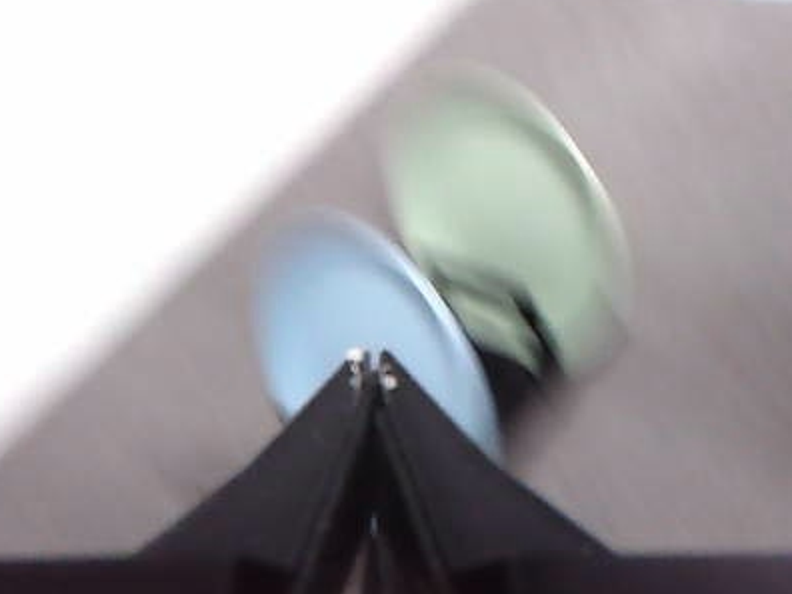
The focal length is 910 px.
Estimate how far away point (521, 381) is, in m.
0.66
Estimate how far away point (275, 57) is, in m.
0.99
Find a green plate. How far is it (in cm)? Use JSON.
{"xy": [501, 207], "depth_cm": 67.9}
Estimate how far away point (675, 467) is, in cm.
59.1
